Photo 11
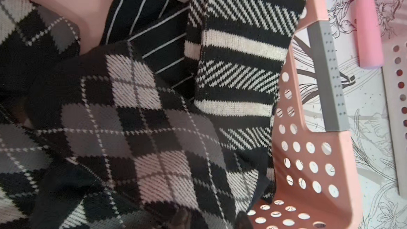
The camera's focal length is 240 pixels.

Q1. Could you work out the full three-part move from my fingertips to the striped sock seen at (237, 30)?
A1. 1.8 cm to the right, 4.7 cm up and 11.1 cm forward from the fingertips.

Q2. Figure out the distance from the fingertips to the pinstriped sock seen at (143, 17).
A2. That's about 16.2 cm.

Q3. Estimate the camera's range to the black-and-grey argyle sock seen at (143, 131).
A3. About 15.1 cm from the camera.

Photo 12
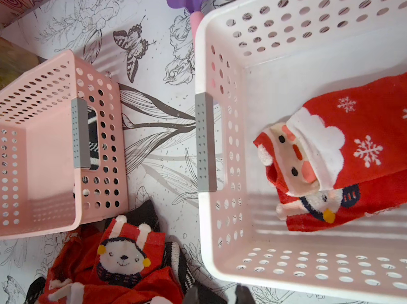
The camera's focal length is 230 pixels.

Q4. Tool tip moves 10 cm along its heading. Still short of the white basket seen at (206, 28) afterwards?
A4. yes

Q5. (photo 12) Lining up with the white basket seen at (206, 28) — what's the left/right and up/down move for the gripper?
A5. The offset is 1.0 cm to the left and 10.5 cm up.

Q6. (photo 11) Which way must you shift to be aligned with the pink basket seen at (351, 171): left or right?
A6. Right, as far as I can tell.

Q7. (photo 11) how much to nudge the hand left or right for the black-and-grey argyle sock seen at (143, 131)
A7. Maybe 4.4 cm to the left.

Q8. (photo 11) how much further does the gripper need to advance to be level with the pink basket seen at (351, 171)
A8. The pink basket seen at (351, 171): 6.4 cm.

